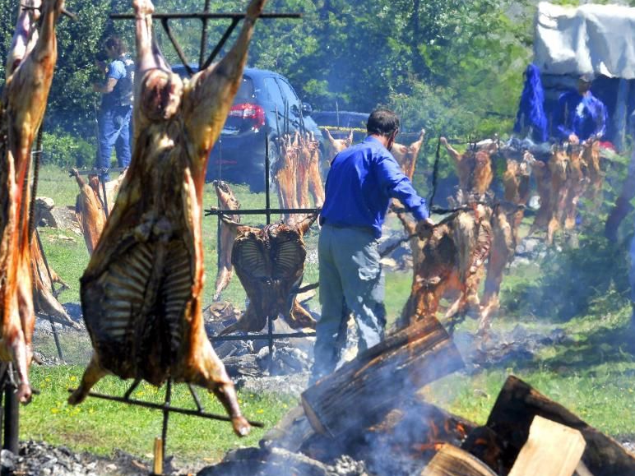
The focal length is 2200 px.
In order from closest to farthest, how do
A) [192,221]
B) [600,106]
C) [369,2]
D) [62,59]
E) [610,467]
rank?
[192,221], [610,467], [600,106], [62,59], [369,2]

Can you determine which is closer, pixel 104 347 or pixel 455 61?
pixel 104 347

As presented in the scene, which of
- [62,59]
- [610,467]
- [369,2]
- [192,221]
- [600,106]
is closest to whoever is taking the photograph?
[192,221]

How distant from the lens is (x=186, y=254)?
850 centimetres

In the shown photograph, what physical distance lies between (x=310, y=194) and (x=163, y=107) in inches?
924

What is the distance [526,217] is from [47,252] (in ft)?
41.3

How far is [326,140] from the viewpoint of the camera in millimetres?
36872

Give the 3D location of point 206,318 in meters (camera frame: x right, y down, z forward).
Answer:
(-1.08, 0.78, 21.35)

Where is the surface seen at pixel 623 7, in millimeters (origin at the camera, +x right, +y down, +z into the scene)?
(6080, -4583, 43638)

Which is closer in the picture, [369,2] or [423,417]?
[423,417]

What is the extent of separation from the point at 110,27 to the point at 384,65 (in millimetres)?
6954

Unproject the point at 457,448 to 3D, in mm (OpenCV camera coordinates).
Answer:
(646, 970, 10107)

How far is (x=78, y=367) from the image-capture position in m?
18.5

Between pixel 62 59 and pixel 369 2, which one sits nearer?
pixel 62 59

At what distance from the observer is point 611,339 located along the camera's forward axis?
2106 centimetres

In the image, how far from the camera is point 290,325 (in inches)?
744

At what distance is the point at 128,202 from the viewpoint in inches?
343

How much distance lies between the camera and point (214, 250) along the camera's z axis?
2968cm

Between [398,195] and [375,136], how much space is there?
801mm

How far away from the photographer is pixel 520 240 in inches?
1247

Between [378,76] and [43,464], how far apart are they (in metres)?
38.4

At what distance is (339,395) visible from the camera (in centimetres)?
1235

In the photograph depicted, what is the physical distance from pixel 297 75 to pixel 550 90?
1045 centimetres
